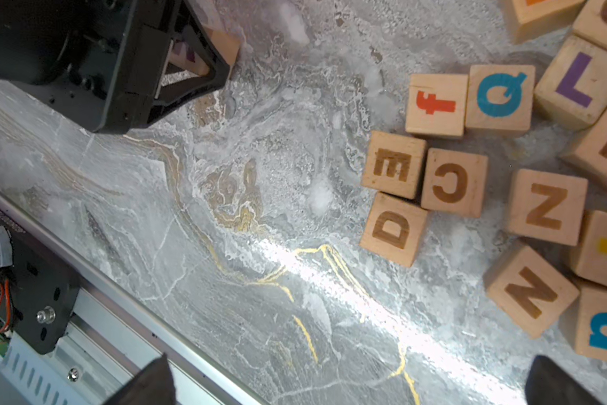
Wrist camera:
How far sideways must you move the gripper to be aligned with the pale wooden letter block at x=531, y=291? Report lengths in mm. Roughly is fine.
88 right
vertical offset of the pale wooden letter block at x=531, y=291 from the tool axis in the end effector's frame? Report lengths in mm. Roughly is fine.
35 down
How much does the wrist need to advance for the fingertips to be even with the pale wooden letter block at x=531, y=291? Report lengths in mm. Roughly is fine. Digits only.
68
